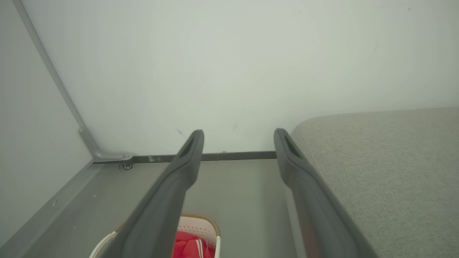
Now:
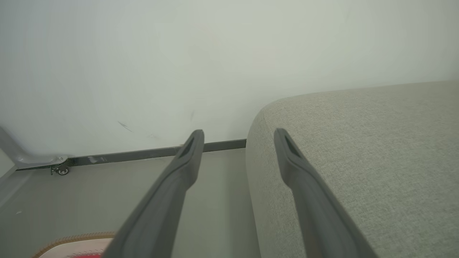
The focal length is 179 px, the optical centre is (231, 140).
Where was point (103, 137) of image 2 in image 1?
[162, 141]
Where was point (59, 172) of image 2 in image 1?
[125, 167]
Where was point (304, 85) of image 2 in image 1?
[337, 105]
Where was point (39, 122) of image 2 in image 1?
[116, 126]
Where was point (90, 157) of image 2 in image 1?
[149, 157]
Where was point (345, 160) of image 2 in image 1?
[363, 164]
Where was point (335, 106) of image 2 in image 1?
[360, 125]
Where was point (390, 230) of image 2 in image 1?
[389, 210]
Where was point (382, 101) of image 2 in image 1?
[401, 123]
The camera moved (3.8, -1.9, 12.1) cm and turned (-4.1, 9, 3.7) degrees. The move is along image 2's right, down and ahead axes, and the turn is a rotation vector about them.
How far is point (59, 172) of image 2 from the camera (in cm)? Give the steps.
Same point in image 1: (125, 167)
Lens distortion: too large to triangulate
Depth ~ 73.9 cm
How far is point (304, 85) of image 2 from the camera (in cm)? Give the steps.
Same point in image 1: (337, 105)
Lens distortion: small
Corrected for the turn = (337, 105) rotated by (4.1, -9, -3.7) degrees = (301, 89)
Disparity in y = 89 - 85 = 4 px, too small to triangulate
Depth ~ 65.5 cm
